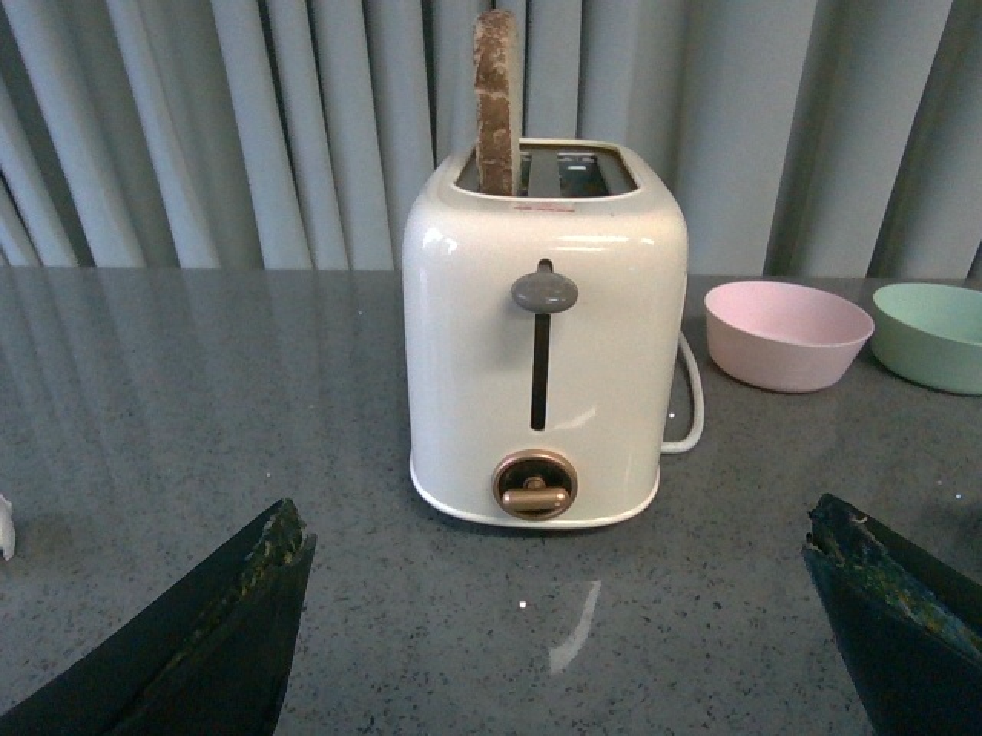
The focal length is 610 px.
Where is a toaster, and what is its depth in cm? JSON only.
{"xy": [543, 295], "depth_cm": 21.3}
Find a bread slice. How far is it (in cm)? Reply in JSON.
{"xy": [496, 34], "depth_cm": 28.1}
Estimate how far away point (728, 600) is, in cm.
27.6
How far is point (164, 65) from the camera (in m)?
0.562
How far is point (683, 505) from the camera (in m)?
0.332
